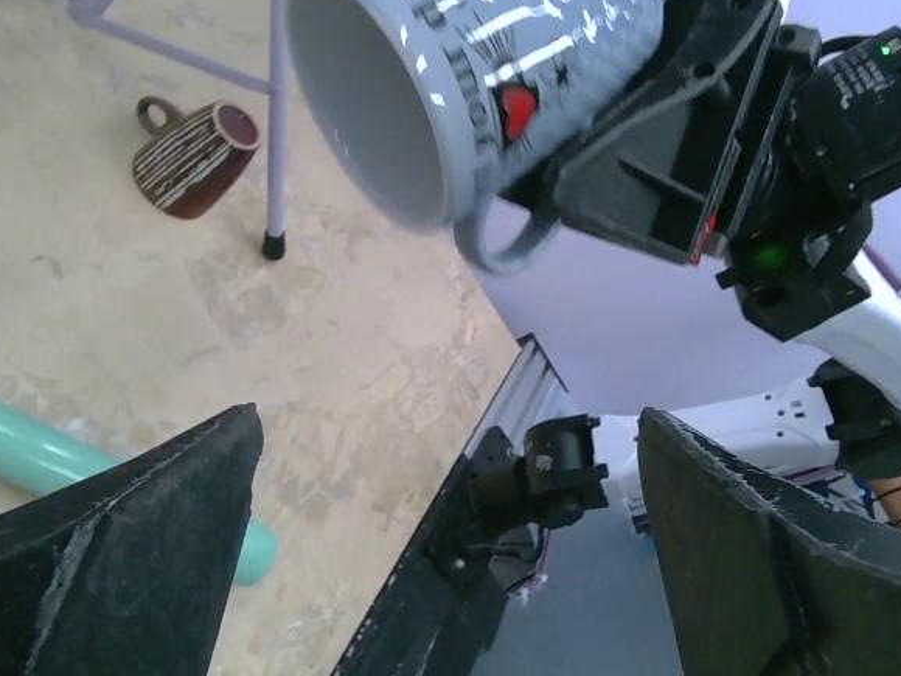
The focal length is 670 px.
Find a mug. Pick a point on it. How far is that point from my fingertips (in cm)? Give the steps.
Where the fingertips would meet: pixel (447, 419), depth: about 14.8 cm
Mug: pixel (187, 167), depth: about 48.7 cm
Forward = object depth - fingertip depth = 48.7 - 14.8 = 33.9 cm
Right of the fingertips: about -21.0 cm
Down from the fingertips: about -12.8 cm
Distance = sqrt(forward^2 + right^2 + down^2) = sqrt(33.9^2 + (-21.0)^2 + (-12.8)^2) = 41.9 cm
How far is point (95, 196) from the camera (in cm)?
46.9
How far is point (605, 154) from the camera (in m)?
0.20
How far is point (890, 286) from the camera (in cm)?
41.1
